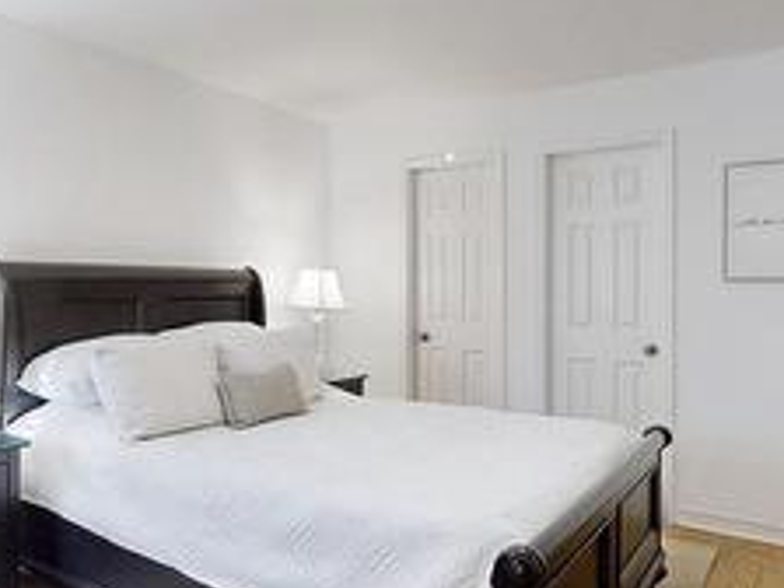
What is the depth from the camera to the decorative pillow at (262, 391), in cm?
303.6
